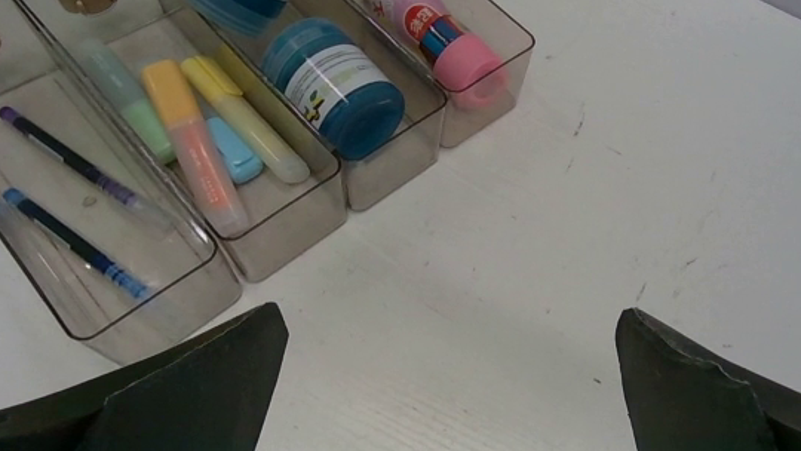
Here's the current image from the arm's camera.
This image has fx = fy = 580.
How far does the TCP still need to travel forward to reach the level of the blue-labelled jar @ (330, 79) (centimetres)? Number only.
21.5
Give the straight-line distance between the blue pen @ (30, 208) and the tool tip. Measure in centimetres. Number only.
33.0
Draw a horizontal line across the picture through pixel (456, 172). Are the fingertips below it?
yes
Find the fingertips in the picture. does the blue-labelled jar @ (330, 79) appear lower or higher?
higher
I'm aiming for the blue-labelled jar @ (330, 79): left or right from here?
left
